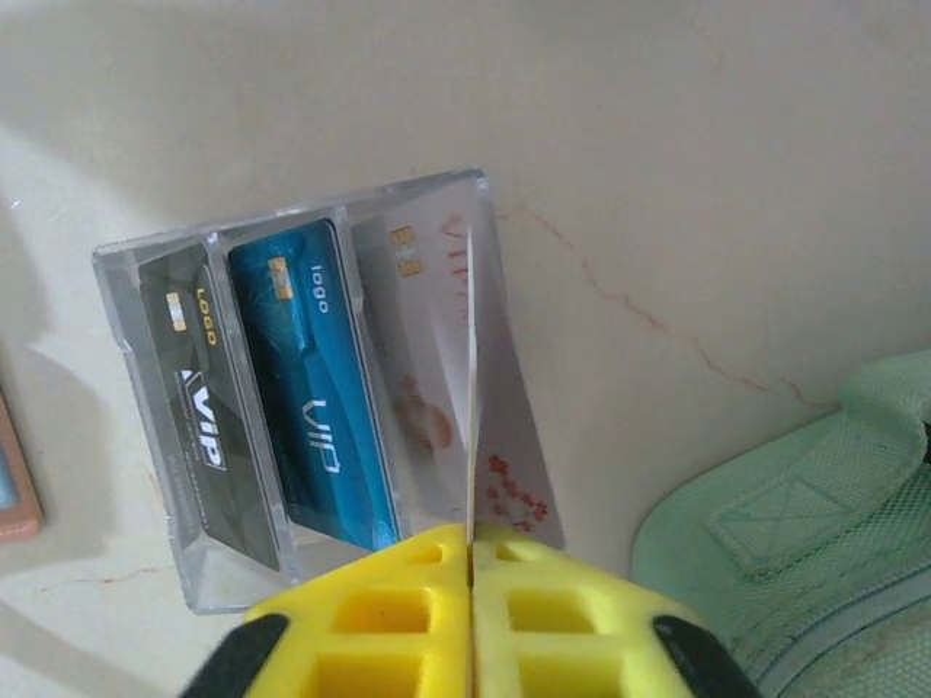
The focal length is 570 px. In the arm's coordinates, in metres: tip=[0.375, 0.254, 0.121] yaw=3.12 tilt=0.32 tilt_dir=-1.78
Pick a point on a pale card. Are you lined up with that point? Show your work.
Pale card: pixel (415, 380)
Going straight down, the gripper lands at: (457, 446)
Offset right in the image: about -0.010 m
Offset up in the image: about 0.017 m
Image right, in the arm's axes = (cos(yaw), sin(yaw)) = (cos(3.12), sin(3.12)) = (-1.000, 0.022)
Image up, in the arm's axes = (-sin(yaw), cos(yaw)) = (-0.022, -1.000)
Move = offset right * image right + offset up * image up = -0.010 * (-1.000, 0.022) + 0.017 * (-0.022, -1.000) = (0.010, -0.017) m
New position = tip + move = (0.375, 0.254) + (0.010, -0.017) = (0.385, 0.237) m
Length of the move = sqrt(0.010^2 + (-0.017)^2) = 0.01972 m
Lined up (within 0.02 m)? 0.01972 < 0.02, so yes
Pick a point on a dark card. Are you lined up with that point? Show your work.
Dark card: pixel (198, 423)
Going straight down, the gripper lands at: (457, 446)
Offset right in the image: about -0.076 m
Offset up in the image: about -0.001 m
Image right, in the arm's axes = (cos(yaw), sin(yaw)) = (cos(3.12), sin(3.12)) = (-1.000, 0.022)
Image up, in the arm's axes = (-sin(yaw), cos(yaw)) = (-0.022, -1.000)
Move = offset right * image right + offset up * image up = -0.076 * (-1.000, 0.022) + (-0.001) * (-0.022, -1.000) = (0.076, -0.001) m
New position = tip + move = (0.375, 0.254) + (0.076, -0.001) = (0.451, 0.253) m
Length of the move = sqrt(0.076^2 + (-0.001)^2) = 0.076 m
Lined up (within 0.02 m)? 0.076 >= 0.02, so no
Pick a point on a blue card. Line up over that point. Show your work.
Blue card: pixel (313, 409)
Going straight down, the gripper lands at: (457, 446)
Offset right in the image: about -0.038 m
Offset up in the image: about 0.008 m
Image right, in the arm's axes = (cos(yaw), sin(yaw)) = (cos(3.12), sin(3.12)) = (-1.000, 0.022)
Image up, in the arm's axes = (-sin(yaw), cos(yaw)) = (-0.022, -1.000)
Move = offset right * image right + offset up * image up = -0.038 * (-1.000, 0.022) + 0.008 * (-0.022, -1.000) = (0.038, -0.009) m
New position = tip + move = (0.375, 0.254) + (0.038, -0.009) = (0.413, 0.245) m
Length of the move = sqrt(0.038^2 + (-0.009)^2) = 0.039 m
Already lined up (within 0.02 m)? 0.039 >= 0.02, so no
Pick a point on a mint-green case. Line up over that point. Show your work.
Mint-green case: pixel (786, 508)
Going straight down, the gripper lands at: (457, 446)
Offset right in the image: about 0.092 m
Offset up in the image: about -0.020 m
Image right, in the arm's axes = (cos(yaw), sin(yaw)) = (cos(3.12), sin(3.12)) = (-1.000, 0.022)
Image up, in the arm's axes = (-sin(yaw), cos(yaw)) = (-0.022, -1.000)
Move = offset right * image right + offset up * image up = 0.092 * (-1.000, 0.022) + (-0.020) * (-0.022, -1.000) = (-0.092, 0.022) m
New position = tip + move = (0.375, 0.254) + (-0.092, 0.022) = (0.283, 0.276) m
Length of the move = sqrt((-0.092)^2 + 0.022^2) = 0.095 m
Already lined up (within 0.02 m)? 0.095 >= 0.02, so no
